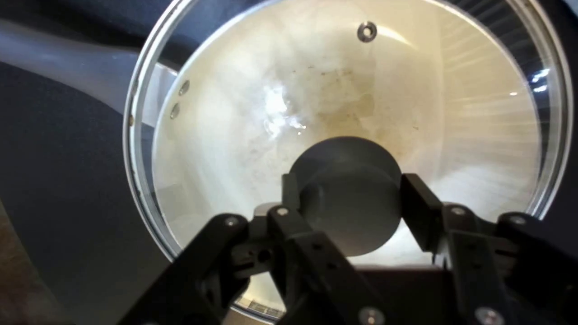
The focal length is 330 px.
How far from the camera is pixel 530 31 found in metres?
0.180

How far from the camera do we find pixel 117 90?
0.221 m

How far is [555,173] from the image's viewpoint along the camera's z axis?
20.3cm

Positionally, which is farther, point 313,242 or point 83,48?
point 83,48

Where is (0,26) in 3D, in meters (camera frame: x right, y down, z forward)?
(-0.163, -0.077, 0.187)

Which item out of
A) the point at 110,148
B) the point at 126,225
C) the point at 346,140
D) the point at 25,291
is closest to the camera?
the point at 346,140

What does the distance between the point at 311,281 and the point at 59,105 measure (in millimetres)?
303

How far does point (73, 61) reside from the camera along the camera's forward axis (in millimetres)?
205

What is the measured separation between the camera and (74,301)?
1.260ft

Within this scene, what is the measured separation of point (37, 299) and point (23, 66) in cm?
162.1

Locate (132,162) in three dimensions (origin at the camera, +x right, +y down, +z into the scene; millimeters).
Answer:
(-101, -1, 212)

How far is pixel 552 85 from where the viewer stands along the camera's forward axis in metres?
0.188

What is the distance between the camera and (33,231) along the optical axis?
346mm

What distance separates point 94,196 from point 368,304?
329 mm

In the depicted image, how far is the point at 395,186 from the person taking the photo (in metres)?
0.160

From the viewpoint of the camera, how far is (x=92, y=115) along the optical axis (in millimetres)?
293

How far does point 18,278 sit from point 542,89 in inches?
69.87

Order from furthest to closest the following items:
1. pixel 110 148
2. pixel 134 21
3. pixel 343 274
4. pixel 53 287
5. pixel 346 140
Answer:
pixel 53 287, pixel 110 148, pixel 134 21, pixel 346 140, pixel 343 274

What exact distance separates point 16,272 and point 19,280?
1.55 inches

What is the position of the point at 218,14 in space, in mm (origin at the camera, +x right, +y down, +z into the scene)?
(-55, -114, 252)

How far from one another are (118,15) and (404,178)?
0.244m

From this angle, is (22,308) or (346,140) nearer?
(346,140)
